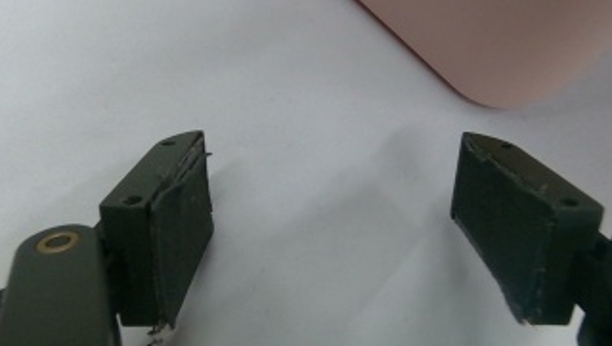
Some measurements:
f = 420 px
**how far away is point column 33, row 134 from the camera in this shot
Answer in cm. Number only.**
11.6

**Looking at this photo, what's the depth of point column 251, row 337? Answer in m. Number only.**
0.102

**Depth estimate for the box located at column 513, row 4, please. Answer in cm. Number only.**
10.8

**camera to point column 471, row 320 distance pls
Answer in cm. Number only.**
10.9

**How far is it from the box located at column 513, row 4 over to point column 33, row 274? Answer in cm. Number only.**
12.2

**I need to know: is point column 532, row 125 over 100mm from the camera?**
Yes.

